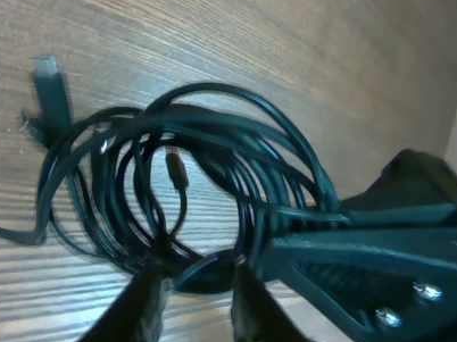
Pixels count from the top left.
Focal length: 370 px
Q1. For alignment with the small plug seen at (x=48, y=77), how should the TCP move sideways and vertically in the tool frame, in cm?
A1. 9.6 cm to the left / 1.2 cm up

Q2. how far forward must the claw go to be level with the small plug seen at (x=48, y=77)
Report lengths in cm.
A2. 15.7 cm

